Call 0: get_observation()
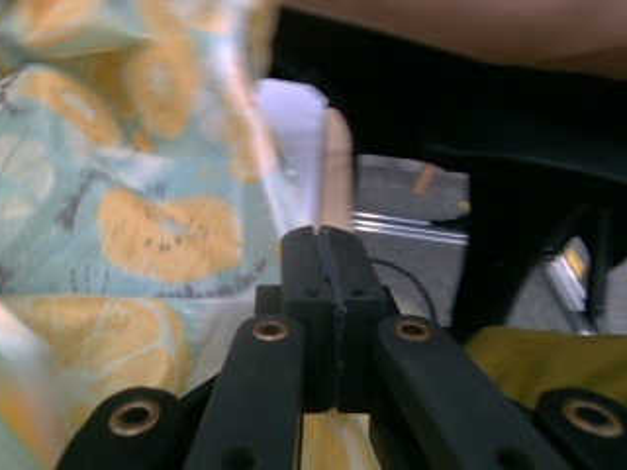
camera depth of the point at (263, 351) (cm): 6.6
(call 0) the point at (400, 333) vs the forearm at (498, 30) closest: point at (400, 333)
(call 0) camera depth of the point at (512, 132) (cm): 36.3
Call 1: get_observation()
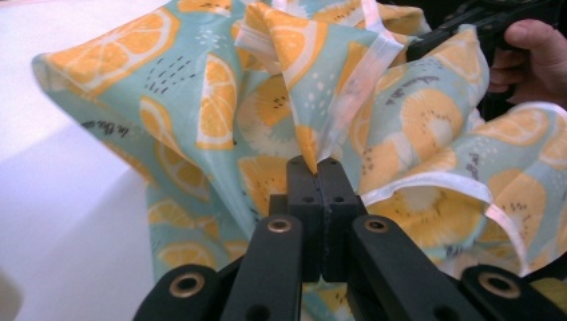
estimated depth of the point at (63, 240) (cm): 16.3
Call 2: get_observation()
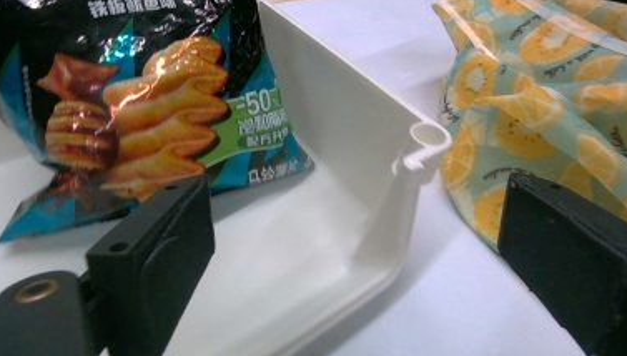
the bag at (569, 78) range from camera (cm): 21.6
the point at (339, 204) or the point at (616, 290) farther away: point at (339, 204)
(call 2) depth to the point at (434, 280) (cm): 20.7
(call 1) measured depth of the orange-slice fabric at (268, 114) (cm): 14.3
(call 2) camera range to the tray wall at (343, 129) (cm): 22.3
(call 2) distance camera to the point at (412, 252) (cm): 21.9
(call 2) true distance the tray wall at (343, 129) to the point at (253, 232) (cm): 8.3
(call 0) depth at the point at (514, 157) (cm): 34.3
